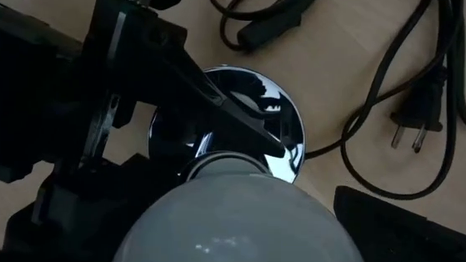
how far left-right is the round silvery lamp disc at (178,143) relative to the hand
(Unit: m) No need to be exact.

Left by 0.04 m

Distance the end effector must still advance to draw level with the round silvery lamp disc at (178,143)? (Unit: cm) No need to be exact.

6 cm

